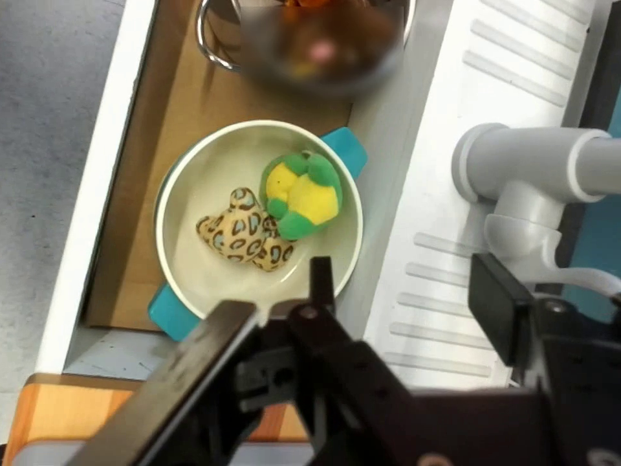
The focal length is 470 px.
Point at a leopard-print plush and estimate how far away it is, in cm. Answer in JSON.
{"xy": [239, 232], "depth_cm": 29.5}
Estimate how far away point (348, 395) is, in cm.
8.4
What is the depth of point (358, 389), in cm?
8.5
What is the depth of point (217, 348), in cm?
10.3
